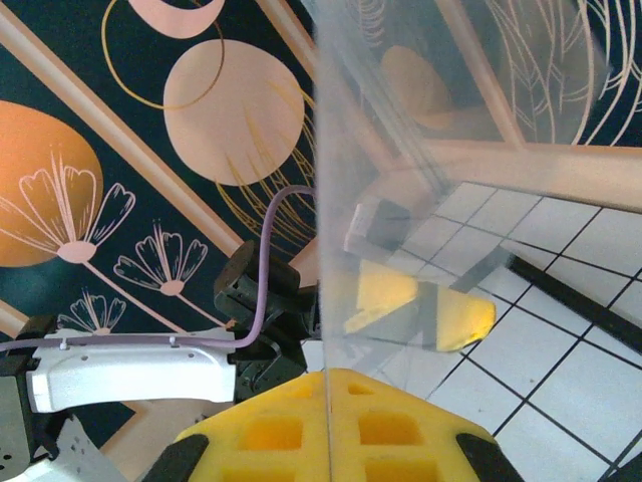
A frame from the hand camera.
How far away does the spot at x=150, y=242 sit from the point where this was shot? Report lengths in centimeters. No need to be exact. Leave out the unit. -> 72
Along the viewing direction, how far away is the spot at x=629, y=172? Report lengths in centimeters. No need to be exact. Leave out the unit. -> 50
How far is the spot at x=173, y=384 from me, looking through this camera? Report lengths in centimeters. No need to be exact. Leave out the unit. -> 38
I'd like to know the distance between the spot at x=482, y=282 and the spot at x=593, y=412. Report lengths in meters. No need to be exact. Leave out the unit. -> 0.24
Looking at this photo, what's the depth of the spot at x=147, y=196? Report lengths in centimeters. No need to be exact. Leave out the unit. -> 70
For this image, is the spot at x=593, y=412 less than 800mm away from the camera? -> Yes.
